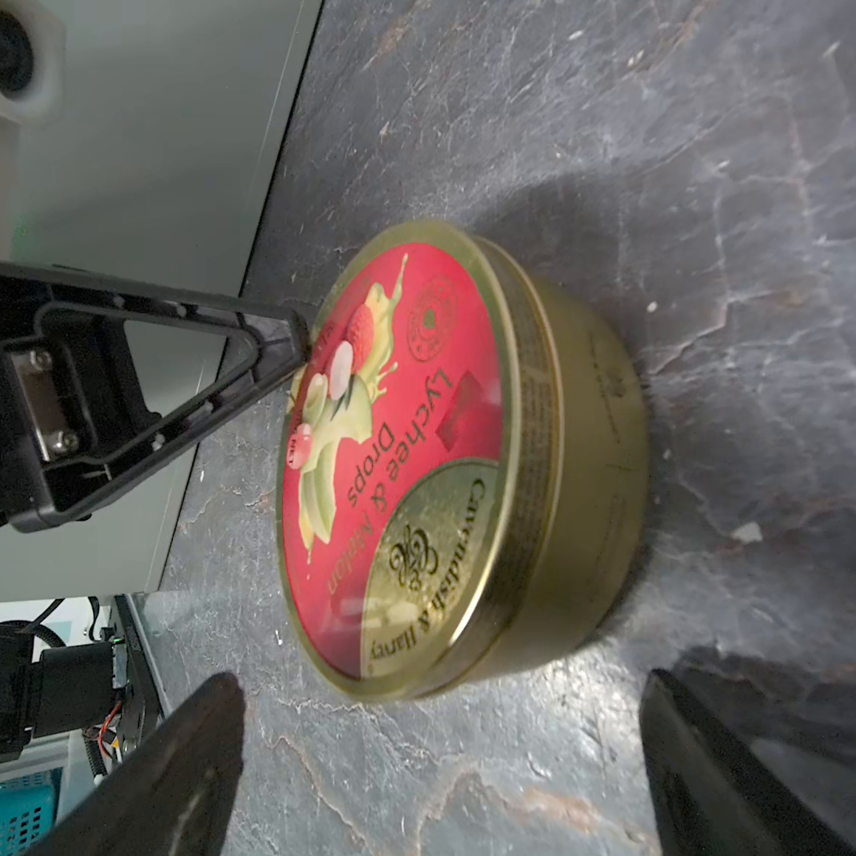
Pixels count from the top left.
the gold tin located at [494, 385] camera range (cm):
8.5
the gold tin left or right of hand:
right
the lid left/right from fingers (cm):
0.8 left
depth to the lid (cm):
10.5
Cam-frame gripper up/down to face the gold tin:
up
